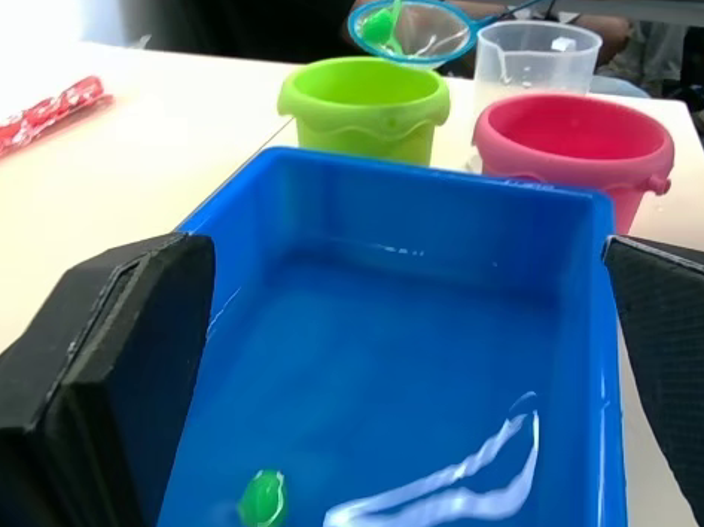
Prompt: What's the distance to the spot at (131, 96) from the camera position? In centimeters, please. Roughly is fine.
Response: Approx. 66 cm.

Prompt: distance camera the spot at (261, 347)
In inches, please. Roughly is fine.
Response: Approx. 12 in.

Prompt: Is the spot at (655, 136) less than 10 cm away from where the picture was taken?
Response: Nope.

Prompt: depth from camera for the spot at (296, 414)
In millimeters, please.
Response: Approx. 259 mm.

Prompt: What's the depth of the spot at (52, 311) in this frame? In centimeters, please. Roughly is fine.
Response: Approx. 7 cm.

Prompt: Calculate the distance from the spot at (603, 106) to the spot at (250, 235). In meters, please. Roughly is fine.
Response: Approx. 0.25 m.

